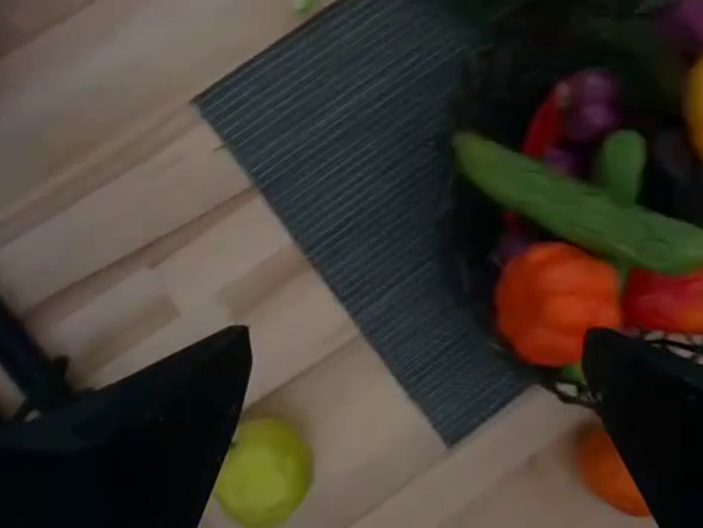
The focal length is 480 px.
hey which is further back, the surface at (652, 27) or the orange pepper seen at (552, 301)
the surface at (652, 27)

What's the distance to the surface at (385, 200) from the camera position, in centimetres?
around 38.7 centimetres

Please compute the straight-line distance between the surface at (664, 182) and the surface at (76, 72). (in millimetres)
around 426 millimetres

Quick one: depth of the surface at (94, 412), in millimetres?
around 67 millimetres

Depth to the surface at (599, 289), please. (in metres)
around 0.256 metres

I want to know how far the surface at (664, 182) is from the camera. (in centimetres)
around 30.2 centimetres

